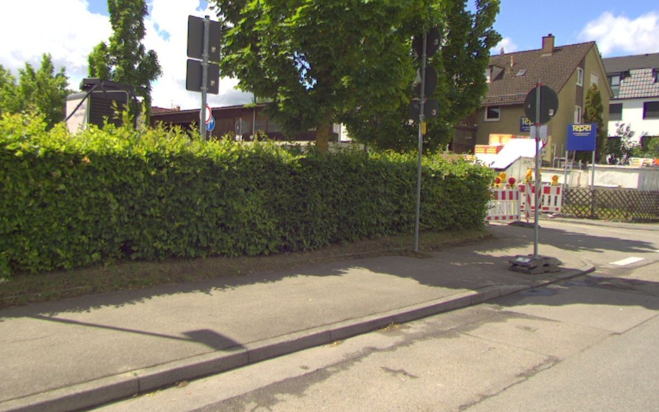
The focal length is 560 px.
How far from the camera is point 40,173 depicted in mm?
5703

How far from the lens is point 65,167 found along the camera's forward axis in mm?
5887

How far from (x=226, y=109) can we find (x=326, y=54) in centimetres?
3237

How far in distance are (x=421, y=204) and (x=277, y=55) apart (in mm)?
4495

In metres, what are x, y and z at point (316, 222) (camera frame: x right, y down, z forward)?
(-0.23, 0.26, 9.27)

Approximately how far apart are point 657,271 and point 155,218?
8.34m

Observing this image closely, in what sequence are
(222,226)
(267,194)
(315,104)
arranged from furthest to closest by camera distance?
(315,104) → (267,194) → (222,226)

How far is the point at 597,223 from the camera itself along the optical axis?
1948 cm

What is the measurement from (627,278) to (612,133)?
3883cm

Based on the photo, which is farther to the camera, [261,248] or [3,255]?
[261,248]

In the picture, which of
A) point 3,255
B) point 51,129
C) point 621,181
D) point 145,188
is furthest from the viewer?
point 621,181

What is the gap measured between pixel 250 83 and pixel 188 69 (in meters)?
2.19

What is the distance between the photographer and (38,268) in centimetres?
583

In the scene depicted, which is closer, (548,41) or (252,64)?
(252,64)

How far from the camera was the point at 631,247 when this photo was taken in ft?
45.4

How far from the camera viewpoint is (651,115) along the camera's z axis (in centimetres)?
5167

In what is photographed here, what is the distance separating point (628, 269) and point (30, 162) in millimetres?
9610

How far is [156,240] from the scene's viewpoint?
6.95 m

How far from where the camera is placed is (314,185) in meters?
9.07

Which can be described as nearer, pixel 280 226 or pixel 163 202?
pixel 163 202

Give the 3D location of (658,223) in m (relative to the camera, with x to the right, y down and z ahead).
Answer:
(10.50, 0.50, 20.42)

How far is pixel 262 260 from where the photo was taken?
802 centimetres

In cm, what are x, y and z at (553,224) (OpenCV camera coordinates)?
(638, 49, 1777)
